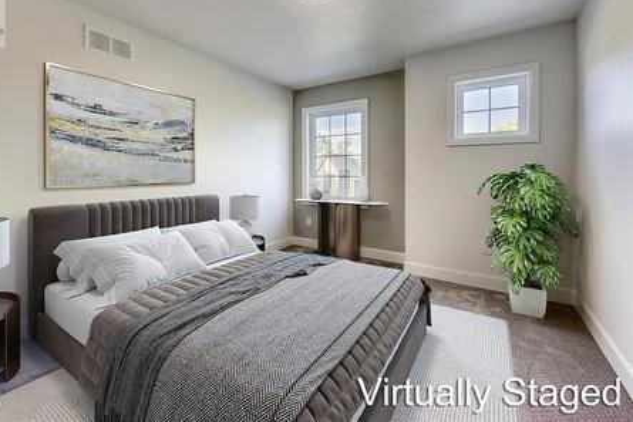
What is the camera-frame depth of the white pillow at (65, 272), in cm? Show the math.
Edge pixels: (62, 260), (62, 282)
Real span parallel to the image plane ≈ 15.8 cm
Span in pixels = 282 - 260 = 22 px
Focal length ≈ 310 px
Depth = focal length · real span / span in pixels = 310 · 15.8 / 22 = 222.6 cm
